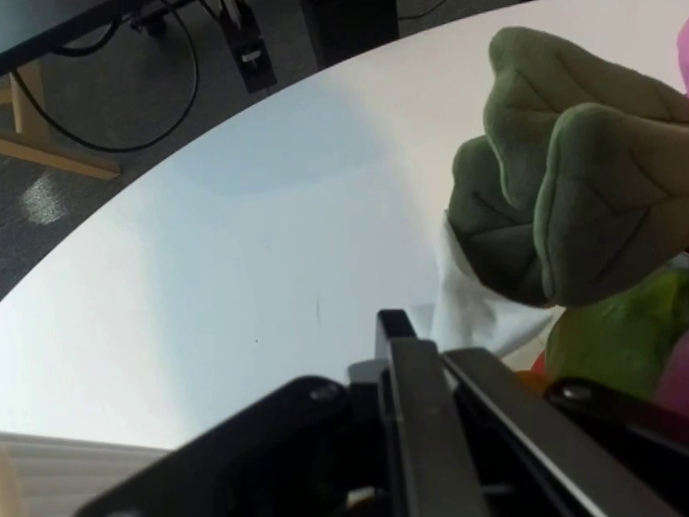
The spot at x=486, y=385 — depth in meters?
Answer:
0.126m
Is the spot at x=150, y=165 or the spot at x=401, y=316 the nearer one?
Answer:
The spot at x=401, y=316
Looking at this photo, what's the depth of the spot at x=34, y=297 in meters?
Answer:
0.365m
Determine the distance from the spot at x=486, y=385 to the spot at x=68, y=189. In meters, please.
Answer:
1.413m
So how far away from us is the spot at x=261, y=308 in this picture in meters?
Answer:
0.337m
How far is the spot at x=261, y=308 away from the spot at x=401, y=316 in meters?
Answer:
0.181m
For this image, determine the depth of the spot at x=68, y=189. In meters, please.
Answer:
1.358m
